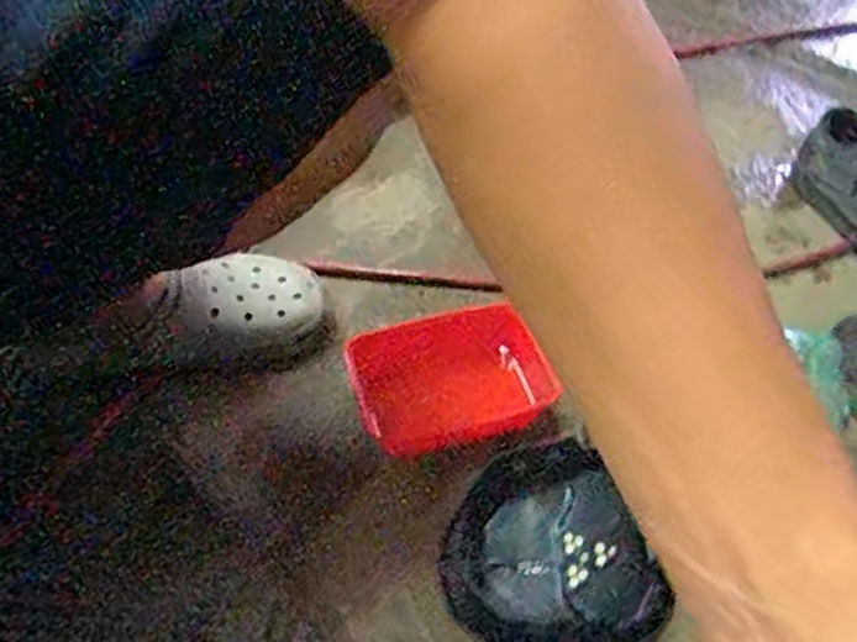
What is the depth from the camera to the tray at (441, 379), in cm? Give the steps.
Opposite edges: (356, 401), (543, 354)
Physical size parallel to the image plane: about 17.6 cm
Size in pixels = sqrt((543 - 356)^2 + (401 - 354)^2) = 193 px
Focal length: about 760 px
Depth = focal length * physical size / size in pixels = 760 * 17.6 / 193 = 69.3 cm
